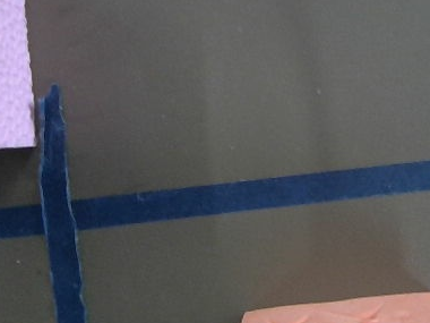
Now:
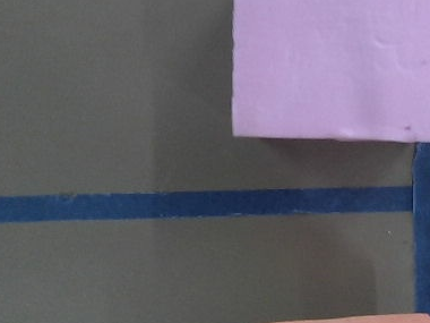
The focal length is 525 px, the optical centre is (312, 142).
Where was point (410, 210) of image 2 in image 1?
[41, 232]
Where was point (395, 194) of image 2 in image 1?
[21, 215]
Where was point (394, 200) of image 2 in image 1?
[21, 221]
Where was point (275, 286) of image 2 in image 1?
out of view
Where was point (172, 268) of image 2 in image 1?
out of view
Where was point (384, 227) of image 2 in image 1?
[12, 254]
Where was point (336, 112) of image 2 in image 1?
out of view
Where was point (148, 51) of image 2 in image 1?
out of view
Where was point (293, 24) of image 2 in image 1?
out of view
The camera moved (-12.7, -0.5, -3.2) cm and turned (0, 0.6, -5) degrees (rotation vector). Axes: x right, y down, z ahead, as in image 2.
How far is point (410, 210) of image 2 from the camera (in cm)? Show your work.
Match in image 1: (41, 232)
Lens distortion: small
With the camera's turn undone = (41, 232) rotated by (0, -0.6, 5) degrees = (27, 208)
Disparity in x = 27 - 410 = -383 px
Pixels from centre = 27 - 312 = -285 px
Depth = (focal length * move right - pixels from centre * move ahead) / disparity = (525 * (-12.7) - (-285) * (-3.2)) / (-383) = (-6667.5 - 912) / (-383) = -7579.5 / (-383) = 19.8 cm
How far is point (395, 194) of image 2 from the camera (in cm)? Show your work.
Match in image 1: (21, 215)
Lens distortion: small
With the camera's turn undone = (21, 215) rotated by (0, -0.6, 5) degrees = (8, 189)
Disparity in x = 8 - 395 = -387 px
Pixels from centre = 8 - 312 = -304 px
Depth = (focal length * move right - pixels from centre * move ahead) / disparity = (525 * (-12.7) - (-304) * (-3.2)) / (-387) = (-6667.5 - 972.8) / (-387) = -7640.3 / (-387) = 19.7 cm
